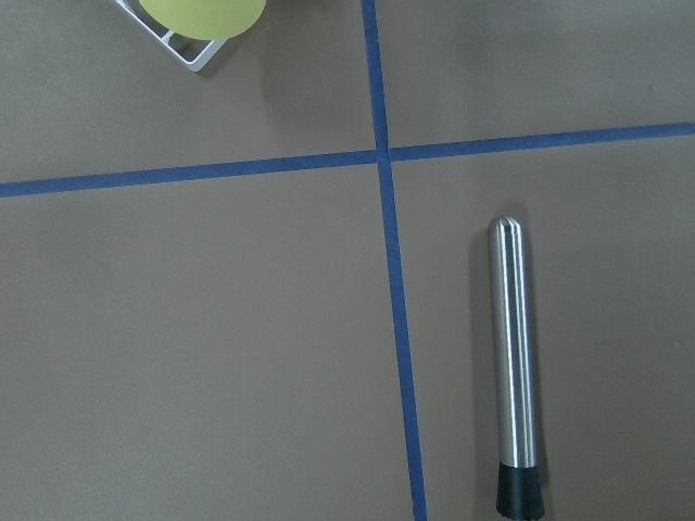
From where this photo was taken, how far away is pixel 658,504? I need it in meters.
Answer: Its depth is about 0.372 m.
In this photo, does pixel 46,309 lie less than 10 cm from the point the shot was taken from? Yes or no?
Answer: no
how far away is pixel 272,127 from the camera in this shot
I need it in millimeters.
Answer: Depth: 362 mm.
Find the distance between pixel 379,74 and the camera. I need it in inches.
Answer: It's roughly 14.4 in from the lens.
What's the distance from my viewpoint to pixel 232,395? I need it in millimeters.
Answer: Maybe 360 mm.
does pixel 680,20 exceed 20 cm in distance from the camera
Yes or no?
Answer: yes
